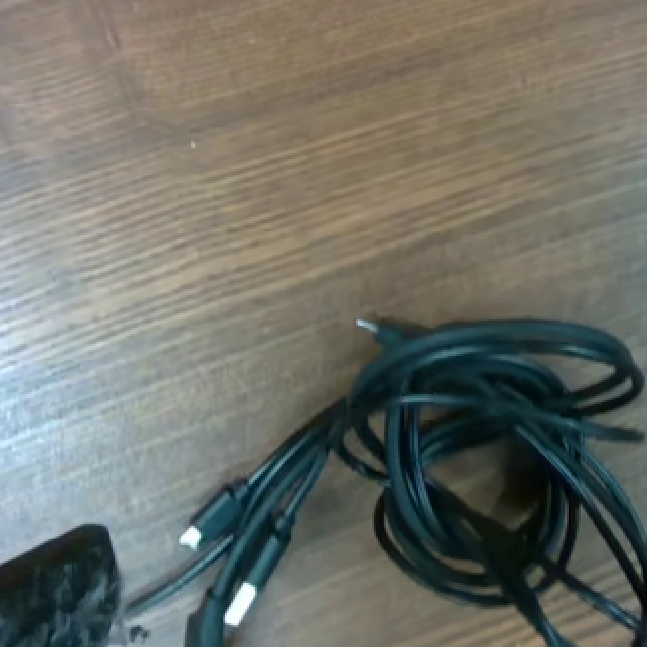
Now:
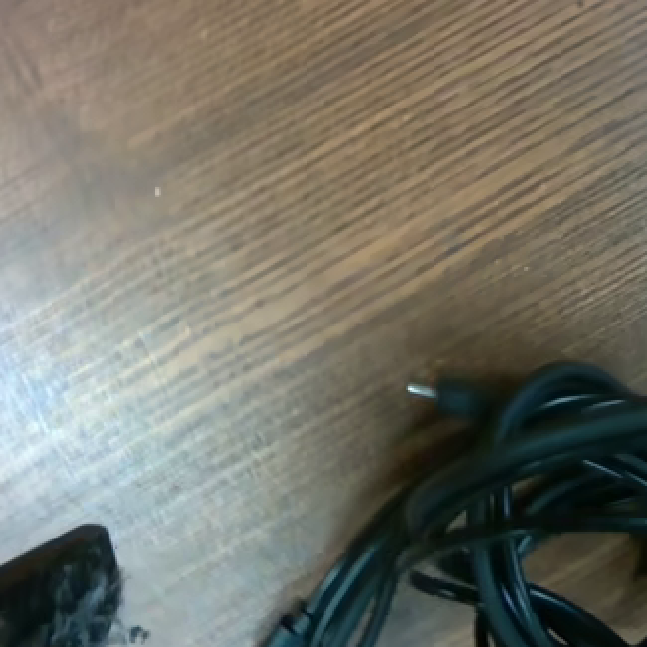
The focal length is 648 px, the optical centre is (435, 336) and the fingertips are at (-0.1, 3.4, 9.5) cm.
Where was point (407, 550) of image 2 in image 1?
[340, 418]
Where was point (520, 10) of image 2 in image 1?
[482, 76]
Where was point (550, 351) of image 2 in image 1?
[464, 319]
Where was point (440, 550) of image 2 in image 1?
[367, 417]
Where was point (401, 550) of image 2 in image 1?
[334, 422]
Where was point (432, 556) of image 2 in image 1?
[360, 424]
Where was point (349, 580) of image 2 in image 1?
[286, 457]
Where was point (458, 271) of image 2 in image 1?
[407, 249]
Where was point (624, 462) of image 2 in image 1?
[499, 387]
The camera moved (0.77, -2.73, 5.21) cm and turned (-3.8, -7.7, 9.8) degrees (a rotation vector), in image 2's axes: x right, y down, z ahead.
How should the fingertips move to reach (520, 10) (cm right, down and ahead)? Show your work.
Same point in image 1: (482, 76)
Lens distortion: small
Corrected for the turn = (482, 76) rotated by (3.8, 7.7, -9.8) degrees = (522, 8)
Parallax in x = 522 − 520 = 2 px, too small to triangulate
Depth ≈ 15.2 cm
Right of the camera = (x − centre x) × depth ÷ focal length = (520 − 435) × 15.2 ÷ 648 = 2.0 cm
Down from the camera = (y − centre y) × depth ÷ focal length = (10 − 336) × 15.2 ÷ 648 = -7.6 cm
Offset = (right, down, depth) − fingertips = (2.0, -7.6, 15.2) − (-0.1, 3.4, 9.5) = (2.1, -11.0, 5.7) cm
Between the fingers? no
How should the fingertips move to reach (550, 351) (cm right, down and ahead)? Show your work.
Same point in image 1: (464, 319)
Lens distortion: small
Corrected for the turn = (464, 319) rotated by (3.8, 7.7, -9.8) degrees = (545, 263)
Parallax in y = 263 − 351 = -88 px
Pixels from centre = 263 − 336 = -73 px
Depth = (focal length × move down − pixels from centre × move ahead) ÷ parallax = (648 × (-2.73) − (-73) × 5.21) ÷ (-88) = (-1769.04 − (-380.33)) ÷ (-88) = -1388.71 ÷ (-88) = 15.8 cm
Right of the camera = (x − centre x) × depth ÷ focal length = (550 − 435) × 15.8 ÷ 648 = 2.8 cm
Down from the camera = (y − centre y) × depth ÷ focal length = (351 − 336) × 15.8 ÷ 648 = 0.4 cm
Offset = (right, down, depth) − fingertips = (2.8, 0.4, 15.8) − (-0.1, 3.4, 9.5) = (2.9, -3.0, 6.3) cm
Between the fingers? no
